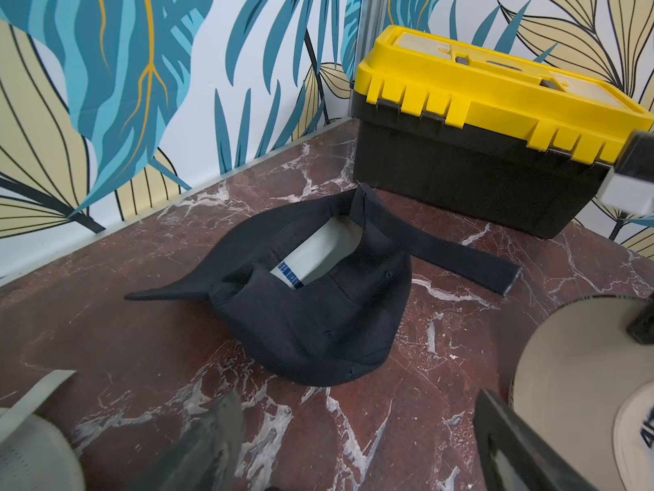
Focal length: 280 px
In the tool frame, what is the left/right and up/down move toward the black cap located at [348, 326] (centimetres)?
left 0.8cm / down 8.8cm
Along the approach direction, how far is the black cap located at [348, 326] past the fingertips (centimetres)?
13.0cm
